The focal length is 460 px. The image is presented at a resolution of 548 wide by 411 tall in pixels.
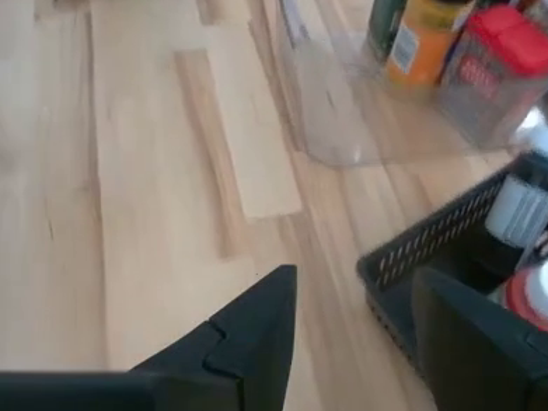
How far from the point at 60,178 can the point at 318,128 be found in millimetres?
191

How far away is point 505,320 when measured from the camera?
0.234 ft

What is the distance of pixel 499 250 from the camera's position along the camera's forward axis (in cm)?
27.9

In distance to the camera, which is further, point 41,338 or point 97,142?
point 97,142

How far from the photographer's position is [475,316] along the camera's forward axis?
0.073 metres

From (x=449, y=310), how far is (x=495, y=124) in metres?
0.305

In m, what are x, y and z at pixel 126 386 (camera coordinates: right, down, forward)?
(-0.011, 0.014, 0.035)

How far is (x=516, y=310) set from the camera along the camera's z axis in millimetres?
213

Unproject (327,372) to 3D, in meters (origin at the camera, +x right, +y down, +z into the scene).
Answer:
(0.032, 0.099, 0.268)

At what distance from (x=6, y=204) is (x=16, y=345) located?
3.85 inches

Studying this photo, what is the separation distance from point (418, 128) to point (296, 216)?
0.440 feet

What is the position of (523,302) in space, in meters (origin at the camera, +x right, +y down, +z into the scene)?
(0.123, 0.048, 0.212)

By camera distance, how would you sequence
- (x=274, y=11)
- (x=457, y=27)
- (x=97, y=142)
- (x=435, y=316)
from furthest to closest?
(x=274, y=11) > (x=97, y=142) > (x=457, y=27) > (x=435, y=316)

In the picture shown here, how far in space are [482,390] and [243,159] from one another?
0.290m

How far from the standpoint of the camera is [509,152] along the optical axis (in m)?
0.361

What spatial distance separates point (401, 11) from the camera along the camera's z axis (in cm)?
35.5

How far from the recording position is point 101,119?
358mm

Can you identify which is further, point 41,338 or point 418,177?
point 418,177

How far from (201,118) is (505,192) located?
229 mm

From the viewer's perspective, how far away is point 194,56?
1.306 ft

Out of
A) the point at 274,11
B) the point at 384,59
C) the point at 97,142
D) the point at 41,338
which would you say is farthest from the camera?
the point at 274,11

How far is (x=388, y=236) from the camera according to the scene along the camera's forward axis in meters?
0.316

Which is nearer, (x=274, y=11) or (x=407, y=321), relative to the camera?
(x=407, y=321)
